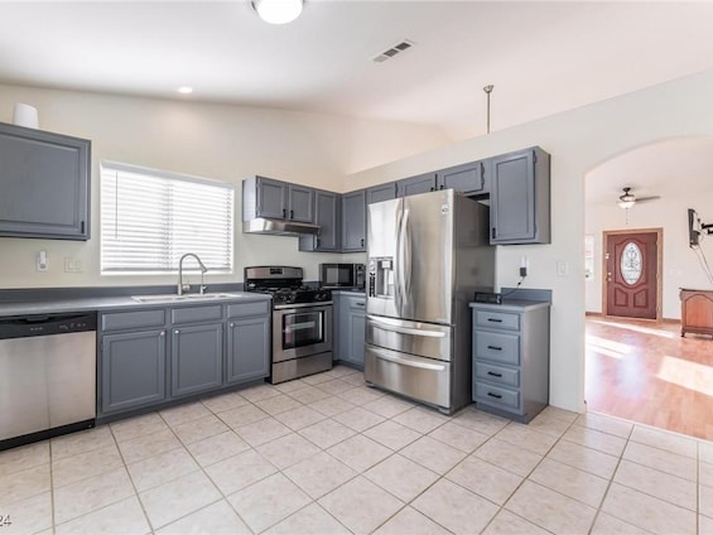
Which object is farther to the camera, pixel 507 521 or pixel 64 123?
pixel 64 123

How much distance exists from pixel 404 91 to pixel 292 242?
7.14 feet

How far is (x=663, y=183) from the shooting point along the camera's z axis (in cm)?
645

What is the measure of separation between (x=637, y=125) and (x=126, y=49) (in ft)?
12.6

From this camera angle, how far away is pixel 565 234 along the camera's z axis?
10.00ft

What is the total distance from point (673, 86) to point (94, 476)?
4614mm

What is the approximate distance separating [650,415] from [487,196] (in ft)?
7.45

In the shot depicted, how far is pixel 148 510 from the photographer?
67.3 inches

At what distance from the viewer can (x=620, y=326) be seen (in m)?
7.25

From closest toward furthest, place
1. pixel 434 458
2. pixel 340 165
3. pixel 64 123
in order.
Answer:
1. pixel 434 458
2. pixel 64 123
3. pixel 340 165

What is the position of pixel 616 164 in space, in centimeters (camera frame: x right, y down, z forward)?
(391, -155, 544)

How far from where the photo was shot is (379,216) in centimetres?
340

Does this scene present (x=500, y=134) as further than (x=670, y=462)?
Yes

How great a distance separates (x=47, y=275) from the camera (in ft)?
9.10

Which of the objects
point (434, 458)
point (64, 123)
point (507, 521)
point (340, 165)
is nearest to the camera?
point (507, 521)

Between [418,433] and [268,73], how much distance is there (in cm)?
321

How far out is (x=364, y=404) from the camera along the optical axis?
3117 mm

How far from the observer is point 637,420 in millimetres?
2878

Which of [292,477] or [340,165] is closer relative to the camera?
[292,477]

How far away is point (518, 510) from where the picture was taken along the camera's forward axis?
5.91ft

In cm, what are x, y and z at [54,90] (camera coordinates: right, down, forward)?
(-253, -148, 283)

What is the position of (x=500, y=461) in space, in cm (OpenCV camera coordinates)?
(90, 122, 225)

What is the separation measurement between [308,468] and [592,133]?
10.9 feet
